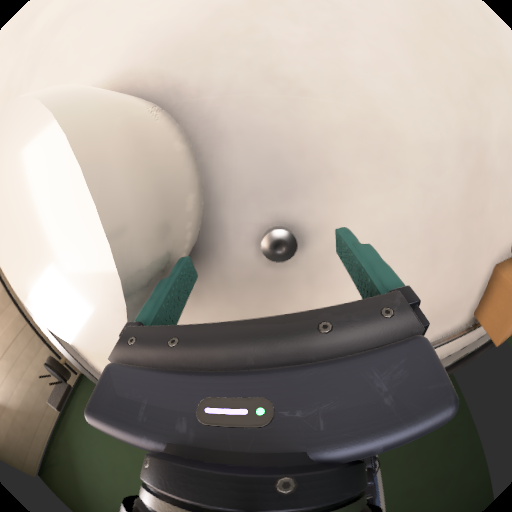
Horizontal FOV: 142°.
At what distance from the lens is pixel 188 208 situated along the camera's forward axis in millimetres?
170

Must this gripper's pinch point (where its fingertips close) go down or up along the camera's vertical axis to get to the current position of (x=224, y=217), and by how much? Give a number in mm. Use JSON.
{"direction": "up", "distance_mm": 41}

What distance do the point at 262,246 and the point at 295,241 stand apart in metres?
0.036

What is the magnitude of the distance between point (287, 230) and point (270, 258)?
3.7 centimetres

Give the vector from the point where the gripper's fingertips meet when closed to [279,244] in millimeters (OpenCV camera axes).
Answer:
(20, -10, 63)

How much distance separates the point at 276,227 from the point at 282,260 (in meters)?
0.038

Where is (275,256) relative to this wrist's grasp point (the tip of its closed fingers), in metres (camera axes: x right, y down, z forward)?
(0.017, 0.002, 0.070)

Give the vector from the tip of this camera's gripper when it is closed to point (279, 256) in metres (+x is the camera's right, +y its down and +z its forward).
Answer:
(0.021, 0.002, 0.070)

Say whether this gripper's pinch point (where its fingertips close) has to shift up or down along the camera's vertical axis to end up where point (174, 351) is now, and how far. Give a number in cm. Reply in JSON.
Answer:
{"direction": "down", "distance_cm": 3.3}

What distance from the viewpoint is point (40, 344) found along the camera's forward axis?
200.5cm

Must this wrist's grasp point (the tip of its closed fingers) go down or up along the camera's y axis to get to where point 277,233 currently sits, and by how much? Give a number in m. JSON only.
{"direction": "up", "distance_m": 0.022}

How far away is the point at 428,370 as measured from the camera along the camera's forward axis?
0.105ft

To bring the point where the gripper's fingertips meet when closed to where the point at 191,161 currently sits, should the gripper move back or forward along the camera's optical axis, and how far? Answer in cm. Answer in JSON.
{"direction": "forward", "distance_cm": 2.3}

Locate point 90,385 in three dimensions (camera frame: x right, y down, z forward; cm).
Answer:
(-334.8, 262.0, 260.8)

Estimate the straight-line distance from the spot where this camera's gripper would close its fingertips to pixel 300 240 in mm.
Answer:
93

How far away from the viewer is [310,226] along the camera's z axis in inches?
8.76

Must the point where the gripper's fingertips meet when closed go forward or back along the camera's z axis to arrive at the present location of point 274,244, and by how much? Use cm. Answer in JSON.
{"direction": "forward", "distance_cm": 6.3}

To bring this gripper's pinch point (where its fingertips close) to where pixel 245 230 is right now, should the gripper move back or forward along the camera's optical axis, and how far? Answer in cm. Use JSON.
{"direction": "forward", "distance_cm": 7.6}

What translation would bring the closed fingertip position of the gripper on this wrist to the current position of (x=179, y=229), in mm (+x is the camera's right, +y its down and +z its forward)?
(-65, -19, 1)

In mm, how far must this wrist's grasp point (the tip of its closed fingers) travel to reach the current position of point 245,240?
85
